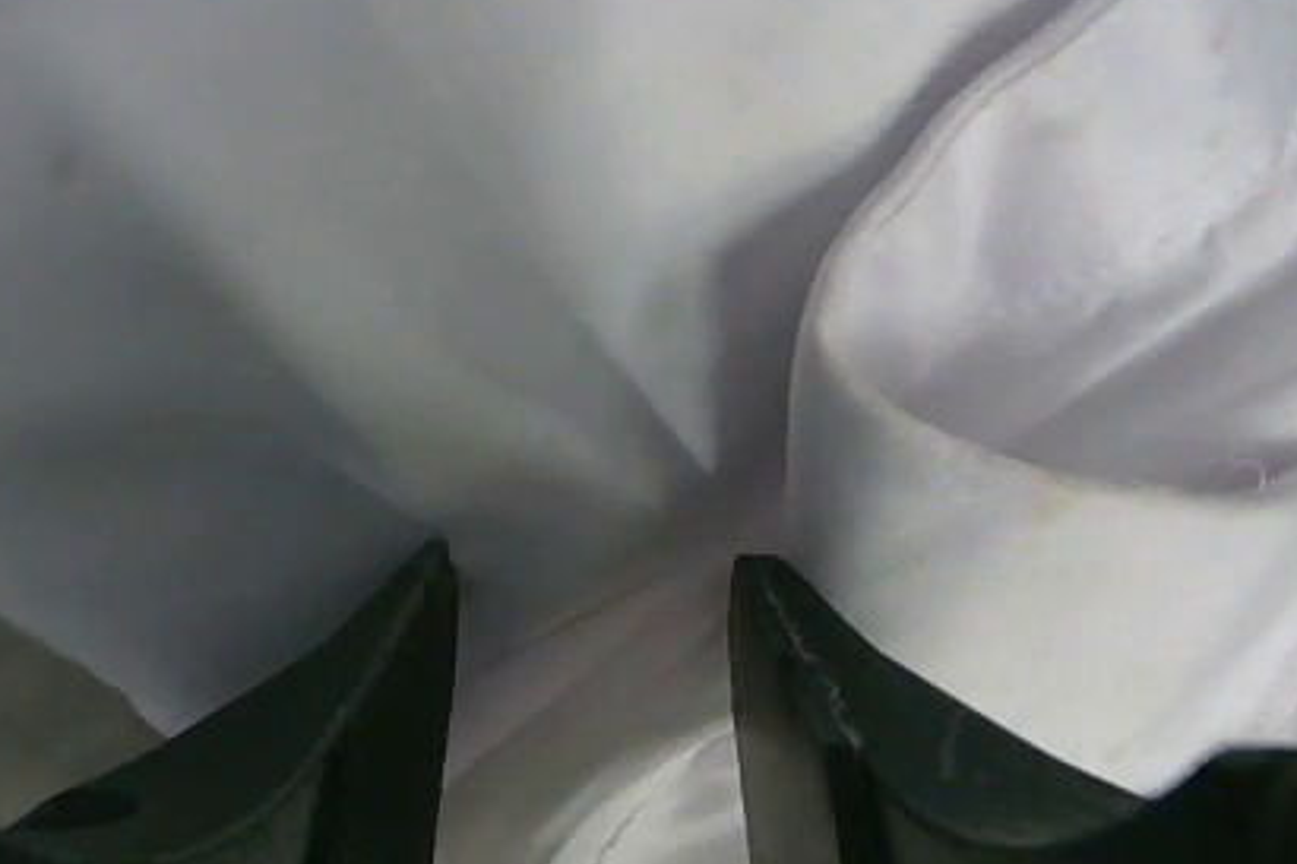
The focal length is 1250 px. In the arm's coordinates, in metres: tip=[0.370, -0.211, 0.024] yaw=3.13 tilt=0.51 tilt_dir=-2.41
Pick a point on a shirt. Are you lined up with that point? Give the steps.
Shirt: pixel (403, 188)
Spot straight below the gripper: (601, 567)
Gap right in the image: about -0.021 m
Gap up in the image: about 0.052 m
Image right, in the arm's axes = (cos(yaw), sin(yaw)) = (cos(3.13), sin(3.13)) = (-1.000, 0.012)
Image up, in the arm's axes = (-sin(yaw), cos(yaw)) = (-0.012, -1.000)
Move = gap right * image right + gap up * image up = -0.021 * (-1.000, 0.012) + 0.052 * (-0.012, -1.000) = (0.020, -0.052) m
Goal = tip + move = (0.370, -0.211) + (0.020, -0.052) = (0.390, -0.263) m
Distance to move = sqrt(0.020^2 + (-0.052)^2) = 0.056 m
Lined up (within 0.02 m)? 0.056 >= 0.02, so no
